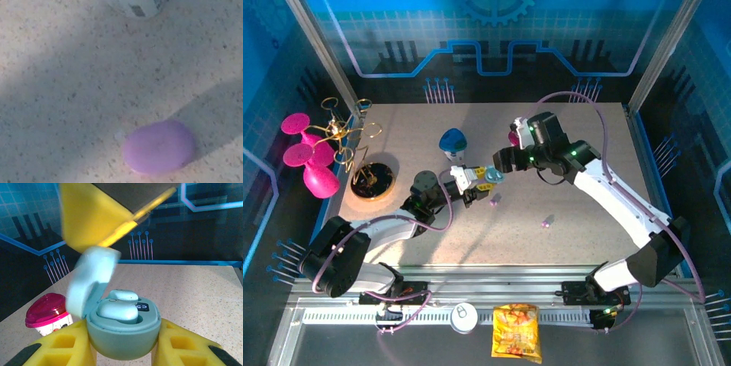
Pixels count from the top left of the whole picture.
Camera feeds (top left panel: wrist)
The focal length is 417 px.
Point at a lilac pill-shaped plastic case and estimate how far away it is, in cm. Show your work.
Location: (158, 146)
Edges: (125, 158), (195, 138)
Size in pixels = sqrt((195 - 125)^2 + (158 - 138)^2) = 73 px
Real size: about 5.9 cm
Depth = focal length * real size / size in pixels = 417 * 5.9 / 73 = 33.7 cm
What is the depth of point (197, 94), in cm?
36.6
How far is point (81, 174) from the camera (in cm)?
38.1
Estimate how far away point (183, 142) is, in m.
0.33
